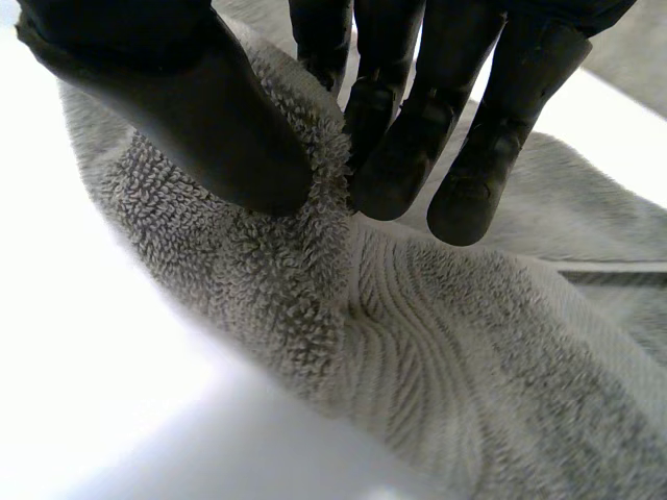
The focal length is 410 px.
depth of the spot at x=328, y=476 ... 25.0 cm.
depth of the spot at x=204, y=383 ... 26.9 cm.
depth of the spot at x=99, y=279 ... 29.7 cm.
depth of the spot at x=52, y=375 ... 25.9 cm.
